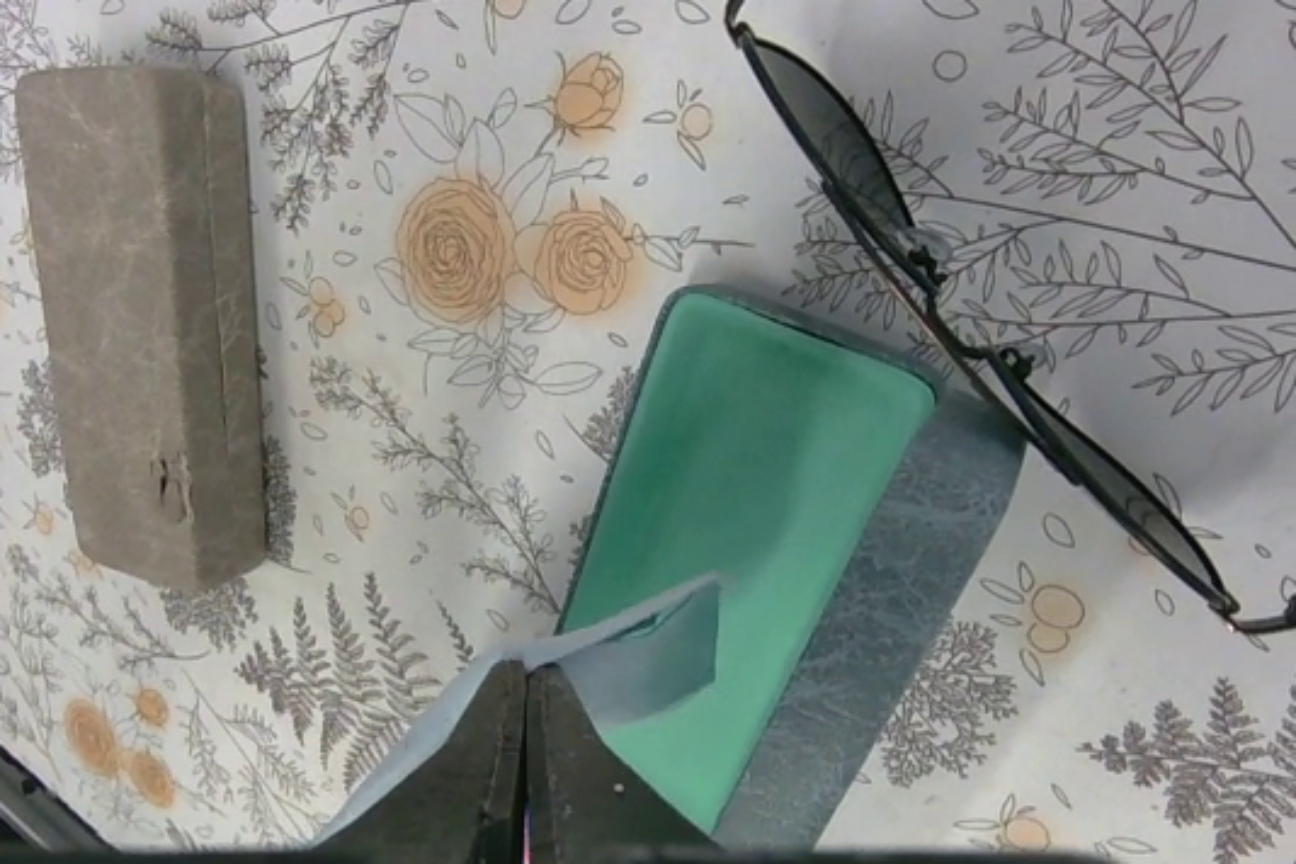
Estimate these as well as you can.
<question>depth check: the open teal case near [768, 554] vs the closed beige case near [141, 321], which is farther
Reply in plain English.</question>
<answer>The closed beige case is further away.</answer>
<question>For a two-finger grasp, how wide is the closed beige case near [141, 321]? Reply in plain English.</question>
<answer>2.8 inches or so.</answer>
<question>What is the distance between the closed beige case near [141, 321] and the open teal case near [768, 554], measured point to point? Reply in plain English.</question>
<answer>Roughly 8.0 inches in a straight line.</answer>
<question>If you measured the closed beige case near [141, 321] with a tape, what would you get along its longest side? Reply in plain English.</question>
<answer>About 6.3 inches.</answer>
